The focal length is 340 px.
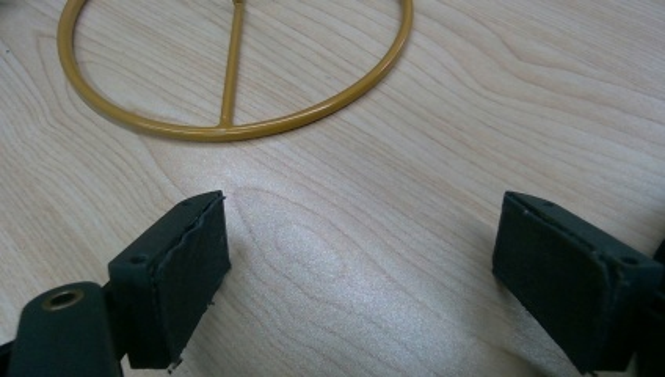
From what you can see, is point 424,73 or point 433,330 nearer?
point 433,330

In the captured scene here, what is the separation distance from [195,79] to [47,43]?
0.242 ft

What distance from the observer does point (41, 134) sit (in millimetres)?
125

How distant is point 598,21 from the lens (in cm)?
15.4

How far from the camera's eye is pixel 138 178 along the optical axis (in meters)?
0.115

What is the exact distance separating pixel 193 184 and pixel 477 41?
0.429 feet

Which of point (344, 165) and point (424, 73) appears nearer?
point (344, 165)

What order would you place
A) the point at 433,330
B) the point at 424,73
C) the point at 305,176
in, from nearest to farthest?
the point at 433,330
the point at 305,176
the point at 424,73

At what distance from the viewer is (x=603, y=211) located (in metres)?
0.108

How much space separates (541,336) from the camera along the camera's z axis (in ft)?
0.296

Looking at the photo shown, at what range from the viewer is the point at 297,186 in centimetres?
11.3

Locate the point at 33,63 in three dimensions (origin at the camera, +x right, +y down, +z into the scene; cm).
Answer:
(-12.6, -5.3, 14.3)

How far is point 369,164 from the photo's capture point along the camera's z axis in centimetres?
11.7

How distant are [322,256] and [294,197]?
0.022 m

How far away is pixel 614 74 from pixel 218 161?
15.9 centimetres

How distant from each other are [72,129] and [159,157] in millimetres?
38

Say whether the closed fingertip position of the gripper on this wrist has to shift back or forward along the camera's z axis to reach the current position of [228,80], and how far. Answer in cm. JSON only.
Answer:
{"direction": "forward", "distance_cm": 2.1}

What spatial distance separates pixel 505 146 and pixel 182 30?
0.471ft

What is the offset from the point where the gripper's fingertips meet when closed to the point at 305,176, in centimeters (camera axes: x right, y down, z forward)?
(-1.8, -1.0, 0.3)

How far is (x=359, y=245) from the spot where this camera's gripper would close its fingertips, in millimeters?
14

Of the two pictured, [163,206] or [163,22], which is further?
[163,22]

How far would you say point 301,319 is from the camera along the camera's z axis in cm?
9.3

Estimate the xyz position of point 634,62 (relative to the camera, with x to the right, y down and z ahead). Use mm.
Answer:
(126, -52, 141)

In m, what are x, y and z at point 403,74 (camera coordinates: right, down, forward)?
(0.029, -0.046, 0.138)

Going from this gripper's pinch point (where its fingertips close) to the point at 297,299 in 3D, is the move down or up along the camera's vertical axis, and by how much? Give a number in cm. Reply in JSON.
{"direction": "down", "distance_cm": 2.4}

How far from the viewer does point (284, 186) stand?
11.3 centimetres

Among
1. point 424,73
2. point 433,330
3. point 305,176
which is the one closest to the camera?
point 433,330
